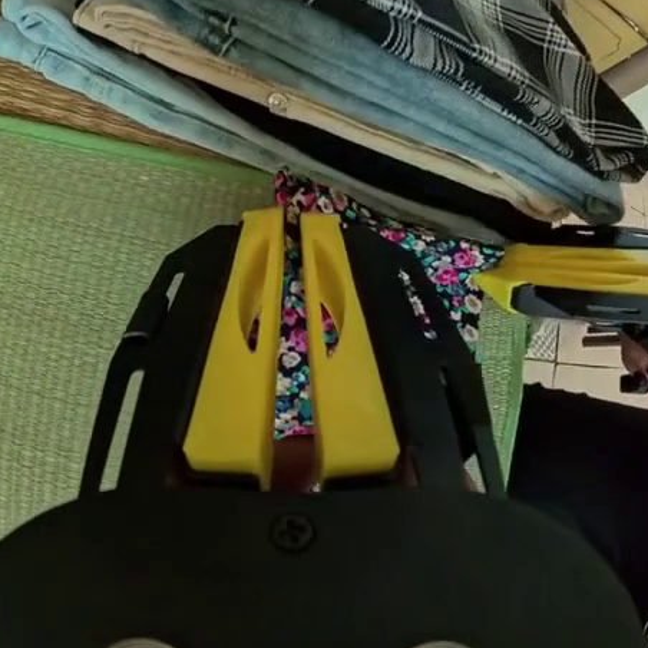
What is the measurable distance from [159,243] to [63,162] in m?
0.10

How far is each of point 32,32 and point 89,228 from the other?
0.15 meters

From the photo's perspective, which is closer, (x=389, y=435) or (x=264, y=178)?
(x=389, y=435)

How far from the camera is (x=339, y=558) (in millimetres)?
53

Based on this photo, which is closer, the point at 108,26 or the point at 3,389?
the point at 108,26

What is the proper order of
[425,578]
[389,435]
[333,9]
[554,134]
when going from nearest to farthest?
[425,578] < [389,435] < [333,9] < [554,134]

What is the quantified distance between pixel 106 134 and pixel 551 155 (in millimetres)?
318

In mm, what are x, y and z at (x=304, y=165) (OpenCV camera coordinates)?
(-13, -114, 274)

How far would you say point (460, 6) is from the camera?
18.2 centimetres

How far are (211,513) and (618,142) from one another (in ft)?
1.07

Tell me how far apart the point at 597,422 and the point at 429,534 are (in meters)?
0.45

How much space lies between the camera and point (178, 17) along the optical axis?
159 mm

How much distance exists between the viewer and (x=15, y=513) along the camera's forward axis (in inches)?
9.35

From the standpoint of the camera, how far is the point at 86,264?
251mm

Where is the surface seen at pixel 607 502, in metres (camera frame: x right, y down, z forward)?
(0.266, 0.183, 0.319)

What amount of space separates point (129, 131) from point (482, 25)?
25.9 cm

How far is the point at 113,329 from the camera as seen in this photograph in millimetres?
259

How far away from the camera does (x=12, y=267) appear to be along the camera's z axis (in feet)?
0.77

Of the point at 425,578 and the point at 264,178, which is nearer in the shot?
the point at 425,578

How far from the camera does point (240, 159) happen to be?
0.905ft

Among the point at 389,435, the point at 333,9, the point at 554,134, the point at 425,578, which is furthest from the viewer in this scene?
the point at 554,134

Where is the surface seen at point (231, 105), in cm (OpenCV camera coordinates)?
(-6.3, -14.8, 24.3)

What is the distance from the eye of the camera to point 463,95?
188mm
